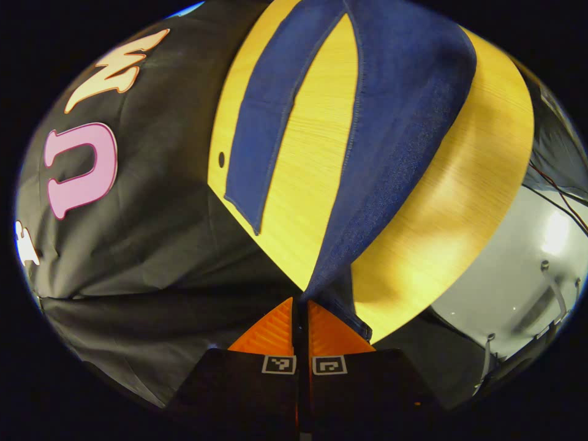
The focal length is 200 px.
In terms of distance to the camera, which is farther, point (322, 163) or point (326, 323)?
point (322, 163)

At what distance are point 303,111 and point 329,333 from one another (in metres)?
0.32

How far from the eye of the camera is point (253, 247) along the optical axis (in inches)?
35.97

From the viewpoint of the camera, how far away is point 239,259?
0.86m

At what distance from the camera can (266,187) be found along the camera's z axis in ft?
1.25

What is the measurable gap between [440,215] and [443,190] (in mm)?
31

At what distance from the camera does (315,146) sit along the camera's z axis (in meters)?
0.27

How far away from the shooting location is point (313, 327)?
9.6 centimetres

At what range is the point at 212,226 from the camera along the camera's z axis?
78.1 centimetres

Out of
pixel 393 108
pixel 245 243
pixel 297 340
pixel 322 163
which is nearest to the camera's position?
pixel 297 340

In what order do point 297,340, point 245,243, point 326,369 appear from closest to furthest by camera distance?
point 326,369 → point 297,340 → point 245,243

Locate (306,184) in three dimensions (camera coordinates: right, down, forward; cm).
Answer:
(1.9, -6.5, 30.1)

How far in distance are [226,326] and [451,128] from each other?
0.78 meters

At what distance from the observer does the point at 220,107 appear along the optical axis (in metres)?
0.50

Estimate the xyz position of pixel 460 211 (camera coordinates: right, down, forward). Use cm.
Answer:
(16.6, -1.2, 14.4)

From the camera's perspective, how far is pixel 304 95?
0.25 meters

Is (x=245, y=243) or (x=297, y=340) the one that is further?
(x=245, y=243)

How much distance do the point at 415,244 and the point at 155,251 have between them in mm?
796

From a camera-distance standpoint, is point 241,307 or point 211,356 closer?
point 211,356

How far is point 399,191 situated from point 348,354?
0.17 metres

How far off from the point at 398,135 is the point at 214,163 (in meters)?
0.59

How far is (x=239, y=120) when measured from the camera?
16.03 inches

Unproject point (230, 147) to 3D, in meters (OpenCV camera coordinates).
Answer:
(-0.175, -0.225, 0.483)
